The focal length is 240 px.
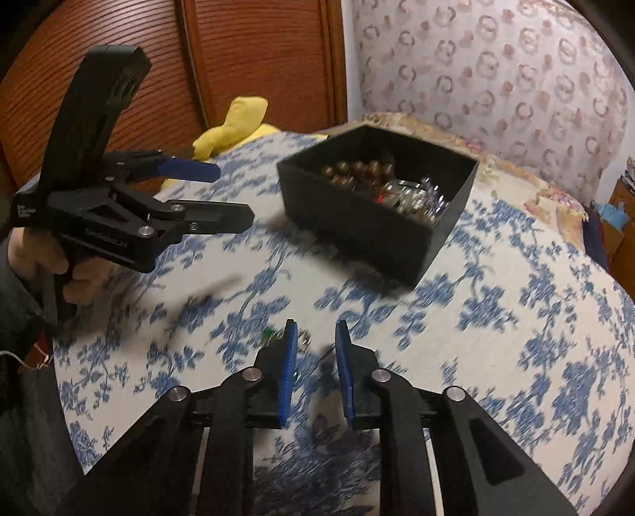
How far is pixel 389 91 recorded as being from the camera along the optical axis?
1625 mm

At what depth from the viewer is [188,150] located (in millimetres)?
490

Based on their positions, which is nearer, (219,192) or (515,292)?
(515,292)

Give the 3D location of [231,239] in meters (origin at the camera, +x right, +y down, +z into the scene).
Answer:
(-0.076, -0.025, 0.210)

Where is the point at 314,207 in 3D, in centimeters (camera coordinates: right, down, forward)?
(-0.1, -4.5, 17.7)

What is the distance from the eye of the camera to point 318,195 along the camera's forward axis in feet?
0.542

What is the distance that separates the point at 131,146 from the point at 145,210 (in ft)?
2.537

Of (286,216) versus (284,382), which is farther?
(286,216)

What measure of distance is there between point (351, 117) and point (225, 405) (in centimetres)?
241.1

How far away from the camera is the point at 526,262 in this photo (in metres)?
0.160

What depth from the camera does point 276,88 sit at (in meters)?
0.825

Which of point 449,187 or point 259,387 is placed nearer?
point 259,387

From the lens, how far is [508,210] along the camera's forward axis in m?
0.207

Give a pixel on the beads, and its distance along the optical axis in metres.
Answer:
(357, 171), 0.197 metres

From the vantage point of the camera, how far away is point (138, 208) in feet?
0.318

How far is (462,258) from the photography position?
0.171 m

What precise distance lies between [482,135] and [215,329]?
2109 mm

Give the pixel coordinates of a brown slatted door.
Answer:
(258, 60)

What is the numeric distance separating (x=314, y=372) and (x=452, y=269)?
0.125m
